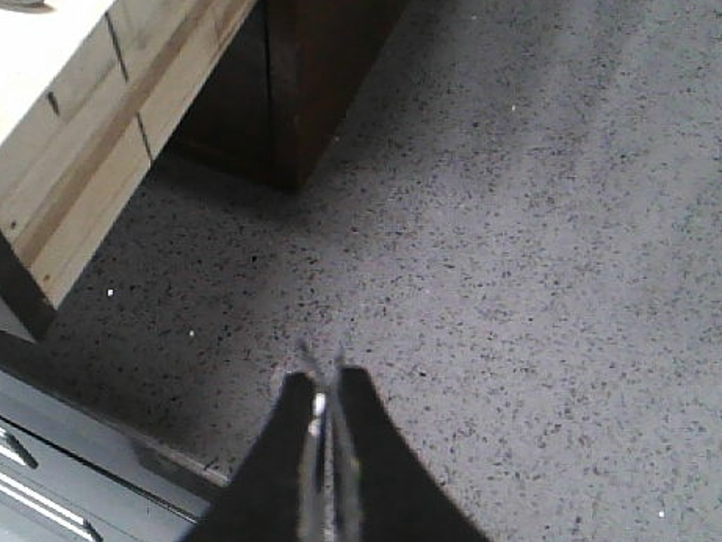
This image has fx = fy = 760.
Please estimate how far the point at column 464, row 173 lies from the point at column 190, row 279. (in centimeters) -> 14.1 cm
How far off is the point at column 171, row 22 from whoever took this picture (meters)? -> 0.211 m
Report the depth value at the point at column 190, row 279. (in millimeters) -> 334 mm
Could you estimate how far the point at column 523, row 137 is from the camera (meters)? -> 0.389 m
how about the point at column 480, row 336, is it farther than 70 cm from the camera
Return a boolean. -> false
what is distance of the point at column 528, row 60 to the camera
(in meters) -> 0.420 m
